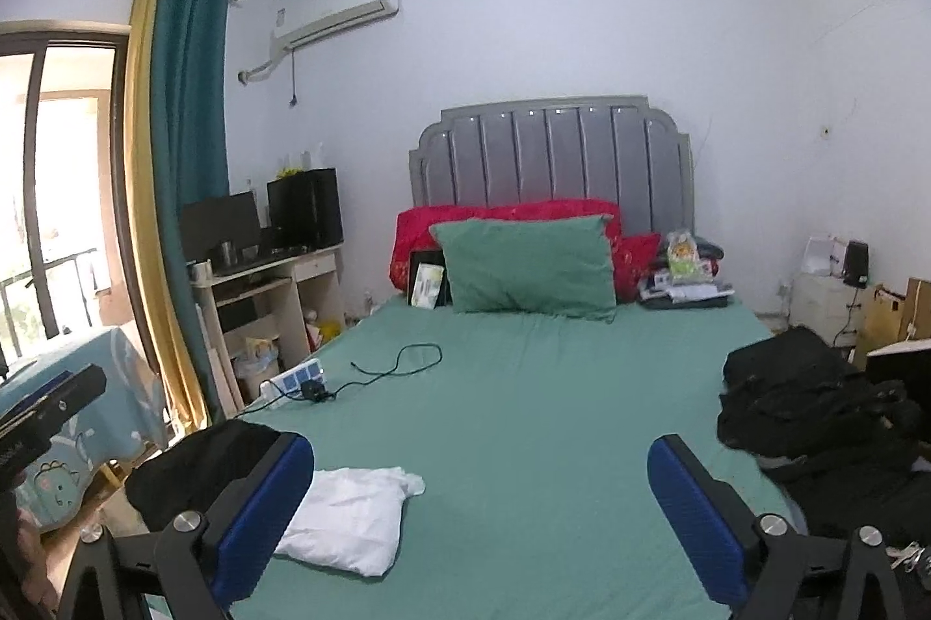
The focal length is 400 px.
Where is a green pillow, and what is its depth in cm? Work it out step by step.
Position in the image: (547, 265)
Endpoints: (447, 272), (612, 267)
Size in the image = sqrt((612 - 447)**2 + (272 - 267)**2) = 165 px
Actual size ~ 59.3 cm
Distance = focal length * actual size / size in the image = 400 * 59.3 / 165 = 143.8 cm
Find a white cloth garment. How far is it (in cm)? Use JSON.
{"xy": [345, 526], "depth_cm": 46.2}
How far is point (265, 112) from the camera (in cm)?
199.1
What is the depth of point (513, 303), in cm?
139.4
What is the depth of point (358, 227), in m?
2.13
